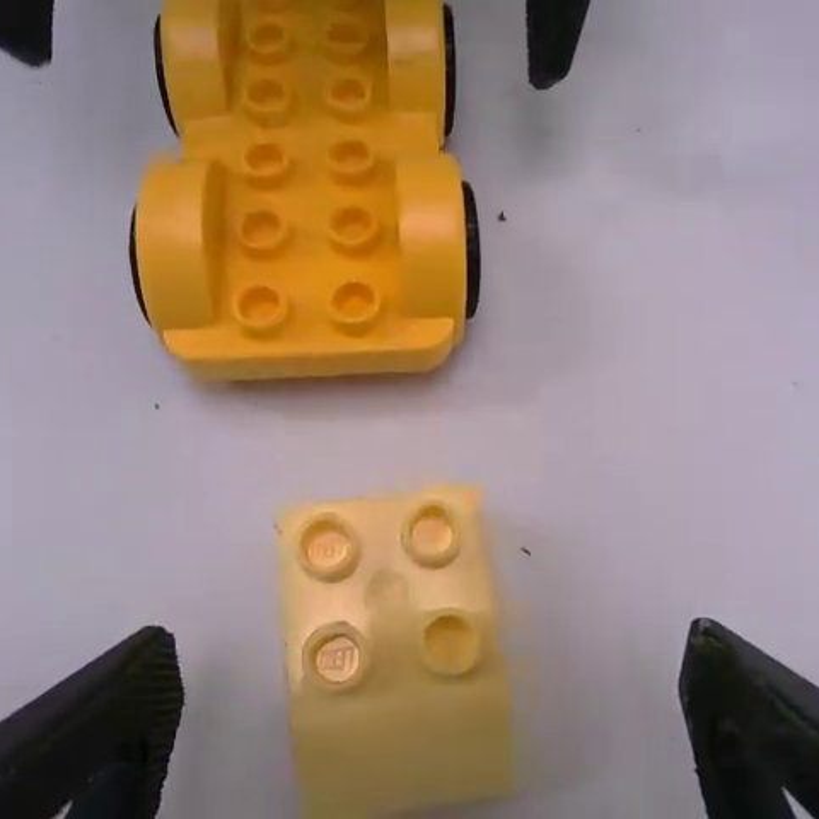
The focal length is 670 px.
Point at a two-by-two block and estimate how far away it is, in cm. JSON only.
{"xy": [396, 656], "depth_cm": 9.8}
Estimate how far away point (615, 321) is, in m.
0.14
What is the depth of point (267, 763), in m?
0.11
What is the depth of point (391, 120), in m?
0.14
